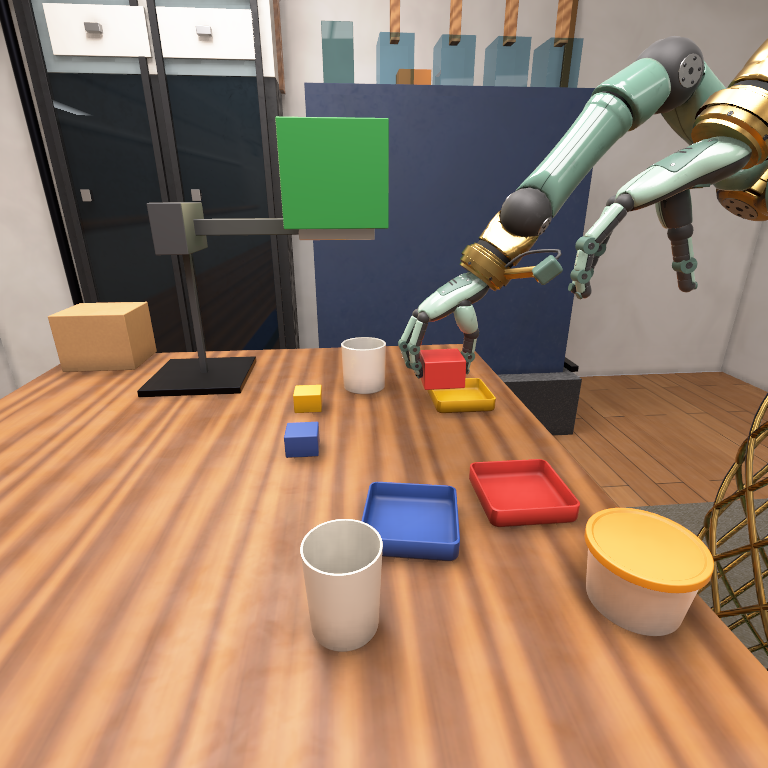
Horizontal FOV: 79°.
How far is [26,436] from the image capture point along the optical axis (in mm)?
774

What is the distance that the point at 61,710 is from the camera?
359 mm

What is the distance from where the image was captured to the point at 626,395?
9.247 ft

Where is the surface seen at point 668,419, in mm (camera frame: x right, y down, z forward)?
(1532, 191, 2511)

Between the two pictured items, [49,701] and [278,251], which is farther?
[278,251]

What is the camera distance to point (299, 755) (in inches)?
12.96

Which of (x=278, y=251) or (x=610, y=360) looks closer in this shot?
(x=278, y=251)

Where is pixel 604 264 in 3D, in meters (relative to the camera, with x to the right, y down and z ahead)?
(1.354, -0.734, 2.864)

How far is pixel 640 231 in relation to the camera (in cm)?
281.0

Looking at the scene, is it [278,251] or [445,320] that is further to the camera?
[278,251]

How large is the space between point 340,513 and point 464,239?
171.4 centimetres

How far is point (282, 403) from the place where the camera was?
2.945 feet

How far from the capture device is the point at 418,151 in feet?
6.23

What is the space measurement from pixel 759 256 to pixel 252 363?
327.7 cm

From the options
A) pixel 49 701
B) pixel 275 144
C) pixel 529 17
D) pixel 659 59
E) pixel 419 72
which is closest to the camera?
pixel 49 701

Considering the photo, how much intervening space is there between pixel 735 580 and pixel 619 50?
2.57 metres

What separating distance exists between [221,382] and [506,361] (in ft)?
5.31

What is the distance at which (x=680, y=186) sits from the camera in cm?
35.8

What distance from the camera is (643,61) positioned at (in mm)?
498

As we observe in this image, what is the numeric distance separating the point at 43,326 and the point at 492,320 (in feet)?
8.27

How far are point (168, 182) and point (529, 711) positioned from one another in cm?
250.5

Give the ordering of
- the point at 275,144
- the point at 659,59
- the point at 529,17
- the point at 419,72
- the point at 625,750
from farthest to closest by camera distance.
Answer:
the point at 529,17
the point at 275,144
the point at 419,72
the point at 659,59
the point at 625,750

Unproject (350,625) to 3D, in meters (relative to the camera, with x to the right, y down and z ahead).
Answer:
(-0.028, 0.202, 0.391)
